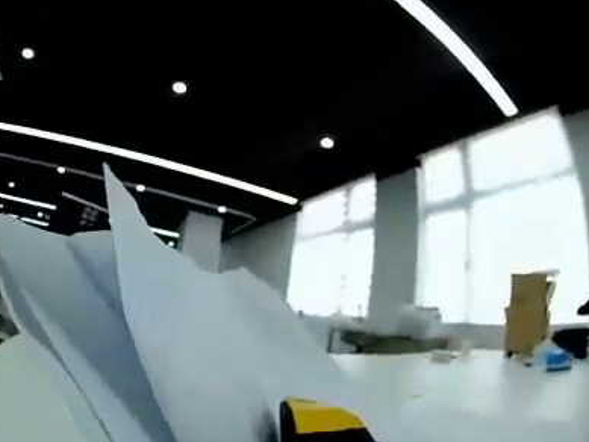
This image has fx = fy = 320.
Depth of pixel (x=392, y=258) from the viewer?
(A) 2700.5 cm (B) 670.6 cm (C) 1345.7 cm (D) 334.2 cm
(D)
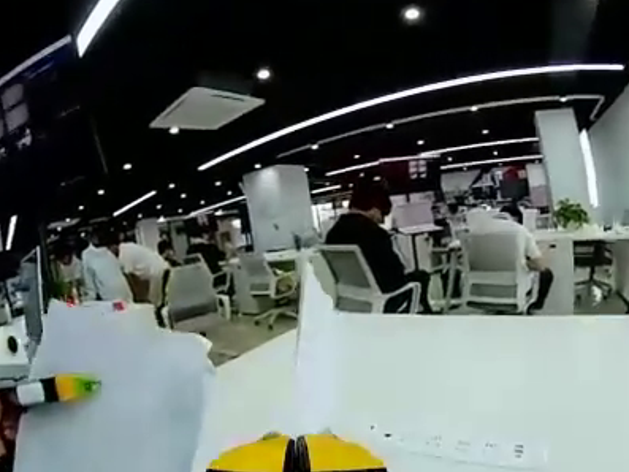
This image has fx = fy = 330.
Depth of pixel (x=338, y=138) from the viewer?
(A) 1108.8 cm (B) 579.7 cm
(B)
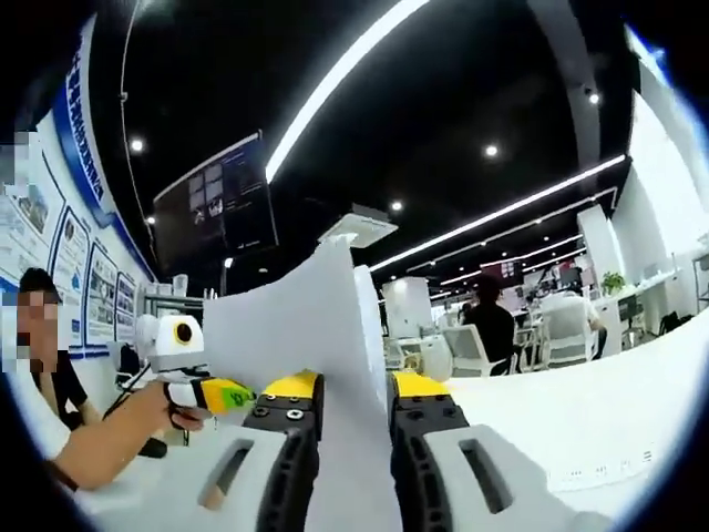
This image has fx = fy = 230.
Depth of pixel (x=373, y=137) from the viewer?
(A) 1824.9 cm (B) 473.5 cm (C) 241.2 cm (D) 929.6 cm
(C)
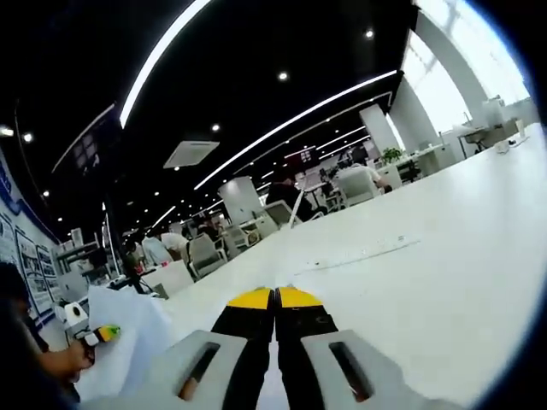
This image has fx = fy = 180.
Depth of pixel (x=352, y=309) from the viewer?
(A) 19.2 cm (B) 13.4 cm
(A)
